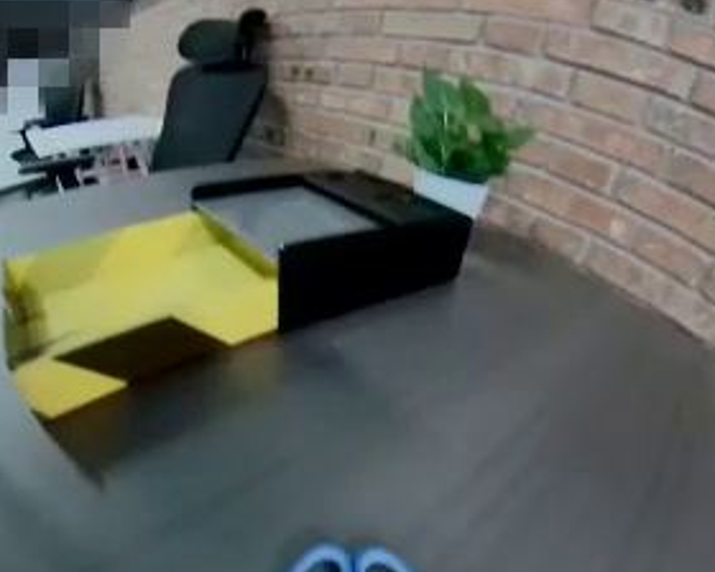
For the spot at pixel (289, 60) and the spot at pixel (639, 103), whose distance to the camera is larger? Return JSON.
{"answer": "spot at pixel (289, 60)"}

Need depth of the spot at pixel (547, 483) from the camera. In cm, please. Round it. Return JSON.
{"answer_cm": 21}

distance camera the small potted plant
In cm, please. Round it. Return JSON.
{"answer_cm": 47}

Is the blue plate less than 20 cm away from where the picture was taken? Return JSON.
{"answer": null}

